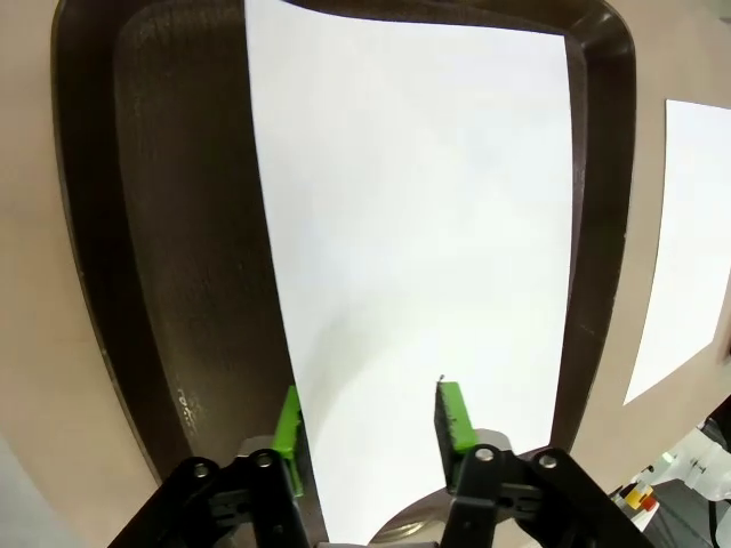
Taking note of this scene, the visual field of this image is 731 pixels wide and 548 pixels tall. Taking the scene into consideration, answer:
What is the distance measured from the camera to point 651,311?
31.1 cm

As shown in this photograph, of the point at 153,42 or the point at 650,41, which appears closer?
the point at 153,42

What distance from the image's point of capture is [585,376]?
263 mm

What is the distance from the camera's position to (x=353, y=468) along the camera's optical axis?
0.243 m

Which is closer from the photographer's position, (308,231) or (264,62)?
(264,62)

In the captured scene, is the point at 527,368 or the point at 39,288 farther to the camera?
the point at 527,368

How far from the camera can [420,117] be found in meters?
0.179

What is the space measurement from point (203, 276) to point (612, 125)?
0.780ft

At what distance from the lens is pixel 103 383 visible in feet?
0.589

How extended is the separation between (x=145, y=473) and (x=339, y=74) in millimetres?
242

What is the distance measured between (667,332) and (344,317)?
34.7 cm

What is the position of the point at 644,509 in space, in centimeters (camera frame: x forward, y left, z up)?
(81.2, -76.4, -63.1)

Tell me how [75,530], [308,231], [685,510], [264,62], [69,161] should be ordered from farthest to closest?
[685,510] > [75,530] > [308,231] > [264,62] > [69,161]

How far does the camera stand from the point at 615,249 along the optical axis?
22.6cm

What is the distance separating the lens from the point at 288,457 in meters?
0.101

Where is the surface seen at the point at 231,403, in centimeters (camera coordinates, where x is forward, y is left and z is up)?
(20.1, 6.9, -6.5)

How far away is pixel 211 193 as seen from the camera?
6.42 inches

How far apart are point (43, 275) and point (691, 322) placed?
1.826 ft

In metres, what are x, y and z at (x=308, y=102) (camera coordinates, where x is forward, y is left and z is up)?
(0.161, 0.023, 0.074)

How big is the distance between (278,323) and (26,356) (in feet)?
0.456

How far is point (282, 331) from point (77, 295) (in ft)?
0.338

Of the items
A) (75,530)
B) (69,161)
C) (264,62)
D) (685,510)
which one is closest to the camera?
(69,161)

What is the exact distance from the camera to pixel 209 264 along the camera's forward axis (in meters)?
0.173
